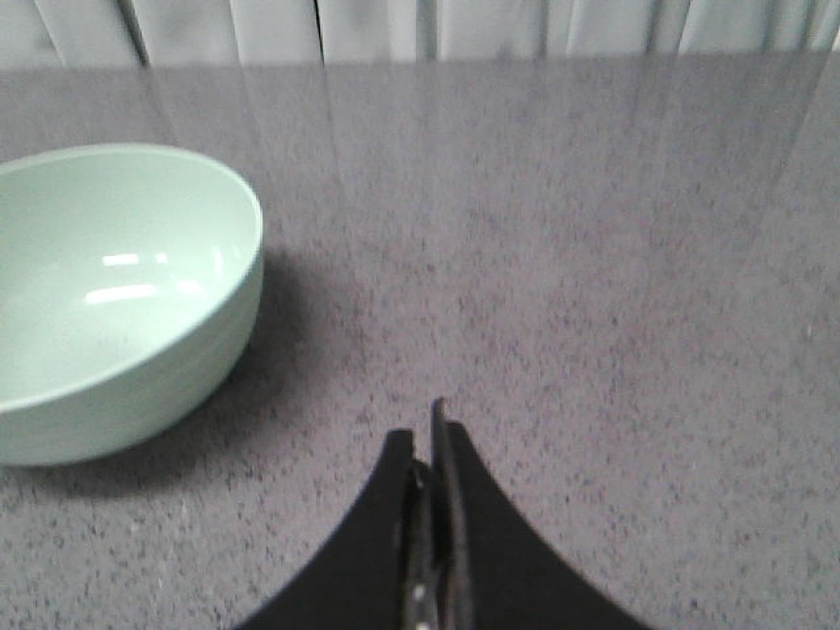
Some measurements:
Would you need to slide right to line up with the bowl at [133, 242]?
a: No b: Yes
a

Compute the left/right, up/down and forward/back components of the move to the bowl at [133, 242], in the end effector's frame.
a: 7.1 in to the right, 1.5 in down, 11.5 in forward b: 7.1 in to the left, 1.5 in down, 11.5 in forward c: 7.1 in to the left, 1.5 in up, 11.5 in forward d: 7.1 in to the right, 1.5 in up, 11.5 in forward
b

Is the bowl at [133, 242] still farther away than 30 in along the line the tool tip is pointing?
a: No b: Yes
a

